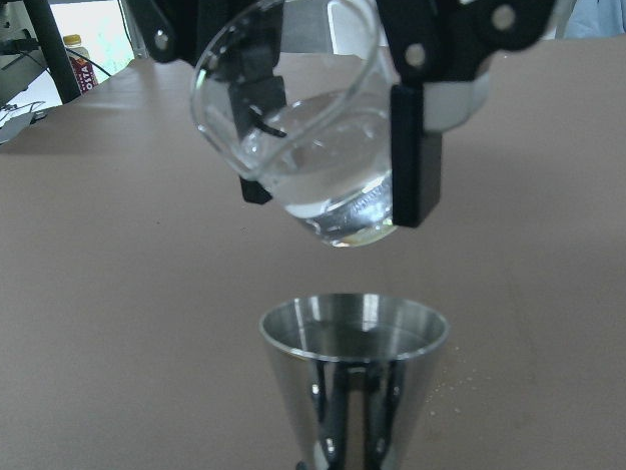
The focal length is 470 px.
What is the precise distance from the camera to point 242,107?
0.129 m

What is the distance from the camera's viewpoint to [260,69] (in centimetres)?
12.9

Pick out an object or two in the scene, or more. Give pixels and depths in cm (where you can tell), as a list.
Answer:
- jigger [353, 365]: 10.8 cm
- glass cup [313, 124]

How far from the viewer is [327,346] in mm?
154

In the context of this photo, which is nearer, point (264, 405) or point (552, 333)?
point (264, 405)

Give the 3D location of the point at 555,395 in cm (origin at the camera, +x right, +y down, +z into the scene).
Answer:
(15.1, 10.0, 29.0)

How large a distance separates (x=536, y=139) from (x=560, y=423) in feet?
1.433

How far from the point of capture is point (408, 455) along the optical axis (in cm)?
26.4

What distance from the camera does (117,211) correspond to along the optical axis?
52.1cm

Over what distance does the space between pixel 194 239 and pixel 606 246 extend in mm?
383

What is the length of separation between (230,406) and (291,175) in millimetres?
219

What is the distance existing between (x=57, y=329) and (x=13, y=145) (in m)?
0.483

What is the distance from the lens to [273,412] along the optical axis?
293 mm

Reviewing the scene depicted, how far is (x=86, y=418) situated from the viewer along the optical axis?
0.298 m

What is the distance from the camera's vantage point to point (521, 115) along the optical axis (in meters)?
0.685

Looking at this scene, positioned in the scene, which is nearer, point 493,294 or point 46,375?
point 46,375

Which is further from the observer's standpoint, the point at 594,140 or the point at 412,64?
the point at 594,140

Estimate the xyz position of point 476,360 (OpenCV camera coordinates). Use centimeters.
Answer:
(11.1, 8.5, 31.6)
